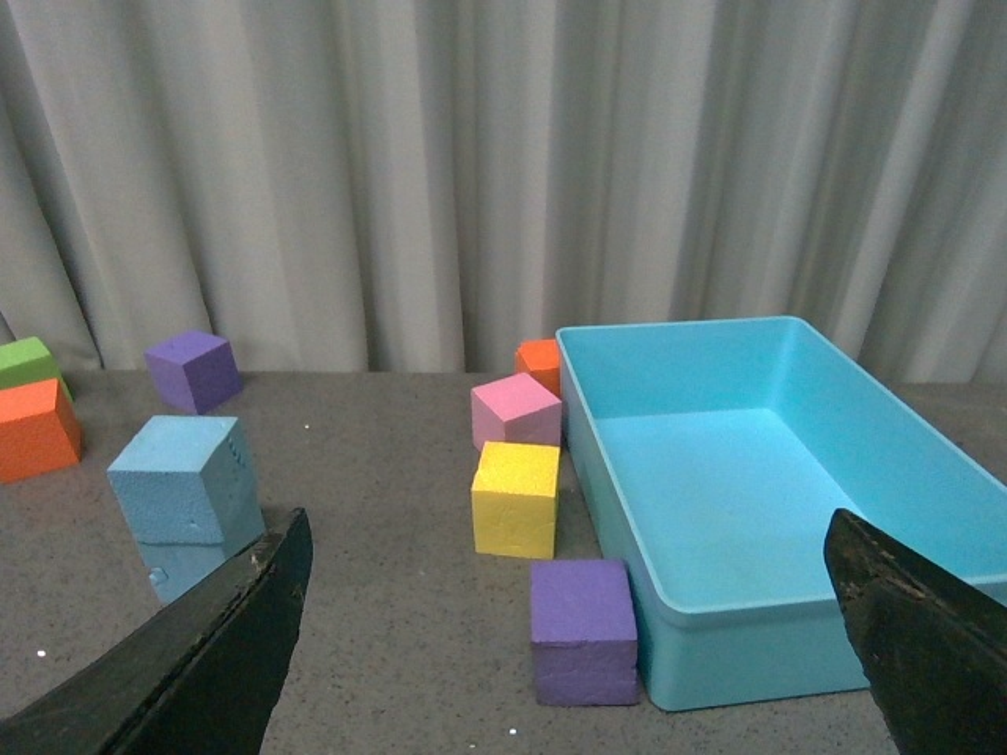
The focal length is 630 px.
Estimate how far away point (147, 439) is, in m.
0.394
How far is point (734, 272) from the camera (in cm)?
69.3
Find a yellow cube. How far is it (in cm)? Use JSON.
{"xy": [515, 486], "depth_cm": 43.9}
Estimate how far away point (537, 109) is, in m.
0.597
